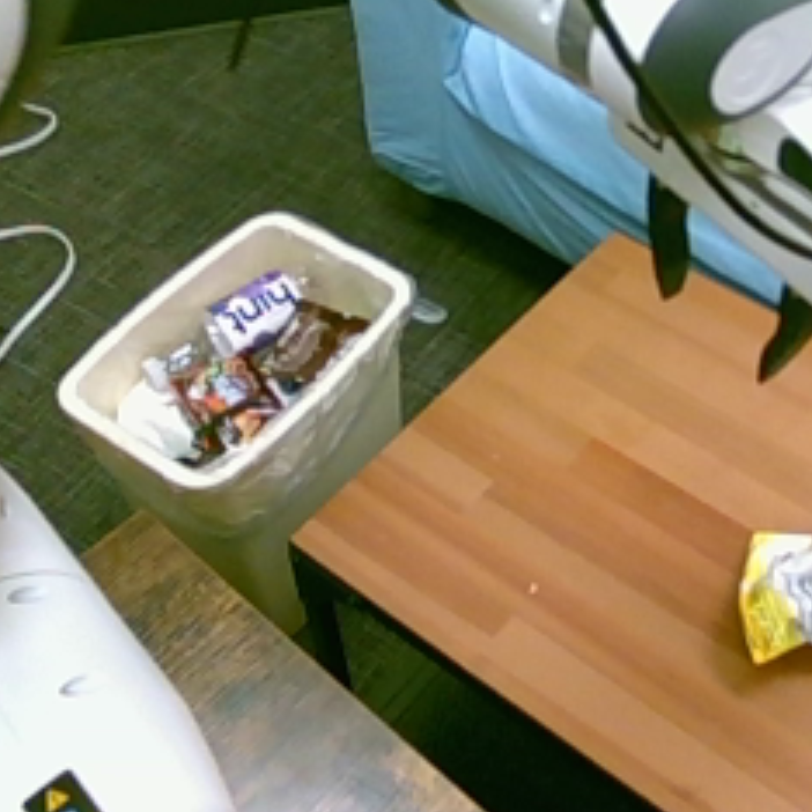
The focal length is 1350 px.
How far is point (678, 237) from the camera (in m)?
0.805
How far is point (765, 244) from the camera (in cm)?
72.1
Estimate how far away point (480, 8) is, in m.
0.614
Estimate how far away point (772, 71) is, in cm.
57.2
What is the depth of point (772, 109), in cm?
64.3
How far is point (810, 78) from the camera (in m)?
0.637
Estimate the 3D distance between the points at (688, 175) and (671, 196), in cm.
3.9
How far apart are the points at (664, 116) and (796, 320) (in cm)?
21.6
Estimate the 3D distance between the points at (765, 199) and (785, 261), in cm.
3.5
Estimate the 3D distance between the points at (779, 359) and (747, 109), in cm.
23.2
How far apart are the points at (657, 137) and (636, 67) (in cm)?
21.8
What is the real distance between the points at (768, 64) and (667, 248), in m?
0.261
